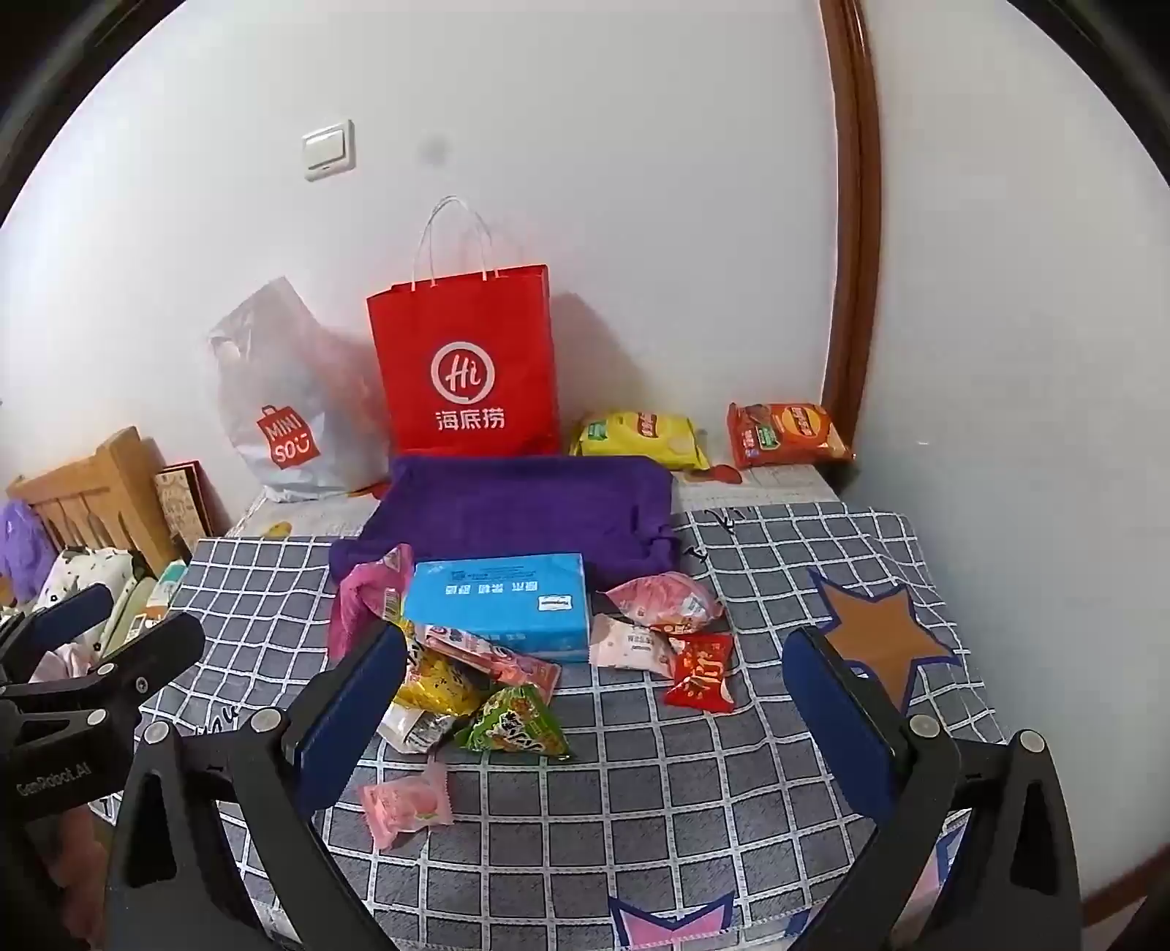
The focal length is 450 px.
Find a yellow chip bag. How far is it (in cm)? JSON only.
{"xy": [619, 434], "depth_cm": 61.9}
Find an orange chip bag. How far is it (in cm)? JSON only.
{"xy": [769, 434], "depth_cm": 62.9}
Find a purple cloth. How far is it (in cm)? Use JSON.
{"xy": [599, 506], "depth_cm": 54.2}
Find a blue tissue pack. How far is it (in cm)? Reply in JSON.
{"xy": [526, 602], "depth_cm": 34.9}
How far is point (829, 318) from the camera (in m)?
0.632
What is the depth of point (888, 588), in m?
0.408
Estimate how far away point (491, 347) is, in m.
0.519
